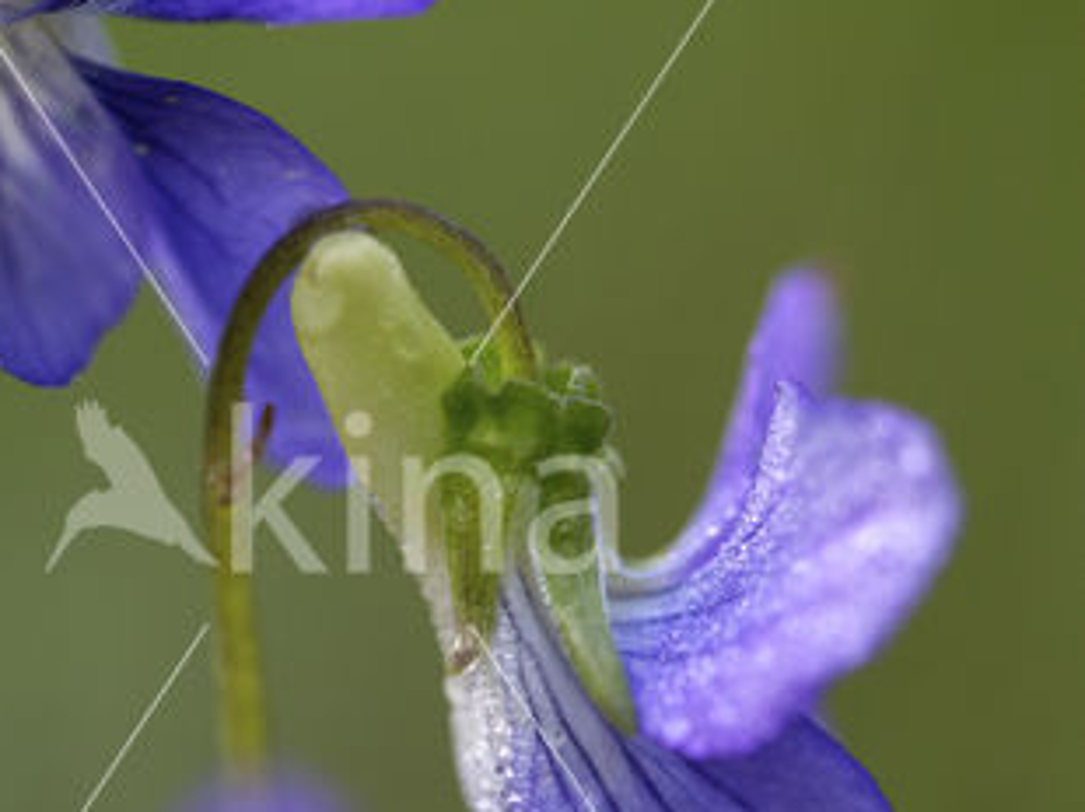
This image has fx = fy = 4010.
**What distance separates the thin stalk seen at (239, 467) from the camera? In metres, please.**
0.087 m.

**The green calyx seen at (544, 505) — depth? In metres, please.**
0.088 m.

